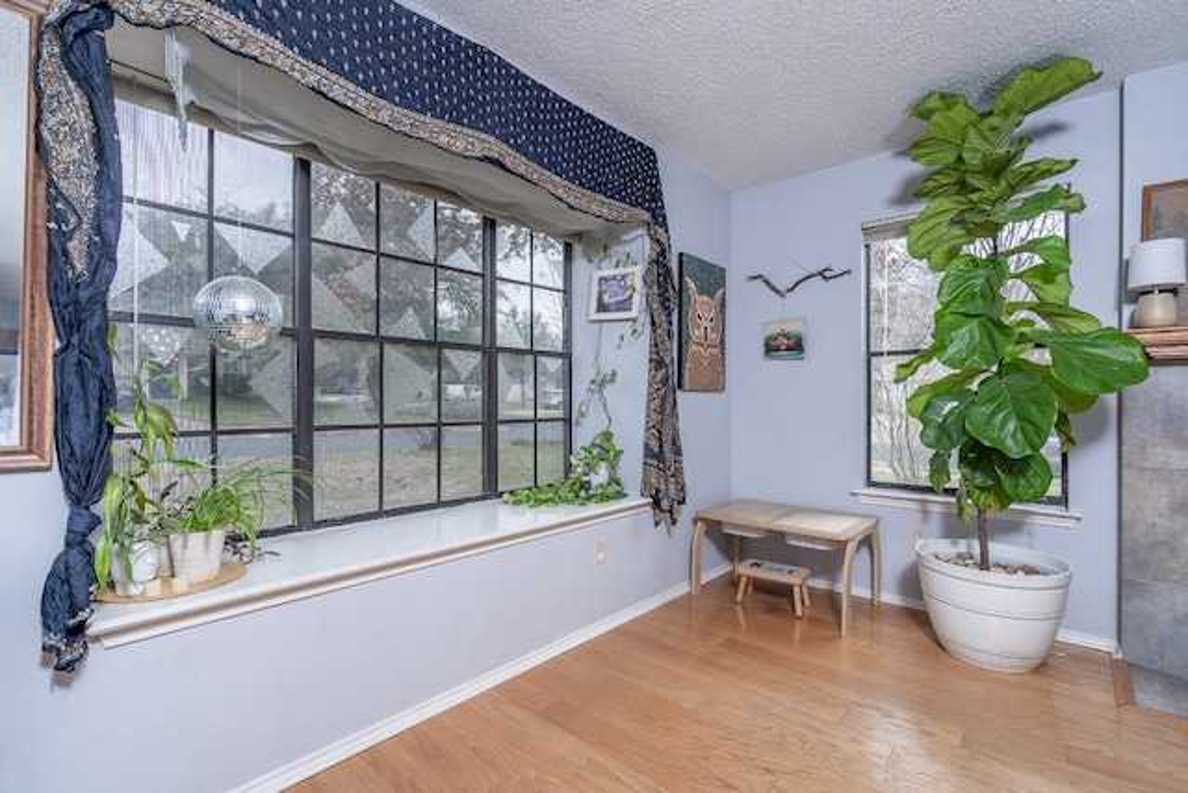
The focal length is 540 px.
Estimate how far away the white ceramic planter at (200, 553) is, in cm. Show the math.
Edge pixels: (168, 540), (225, 540)
Real span ≈ 16.2 cm
Span in pixels = 225 - 168 = 57 px
Distance from the camera = focal length · real span / span in pixels = 540 · 16.2 / 57 = 153.5 cm
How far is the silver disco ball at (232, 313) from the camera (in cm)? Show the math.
Edge pixels: (192, 314), (283, 314)
Real span ≈ 25.9 cm
Span in pixels = 283 - 192 = 91 px
Distance from the camera = focal length · real span / span in pixels = 540 · 25.9 / 91 = 153.7 cm
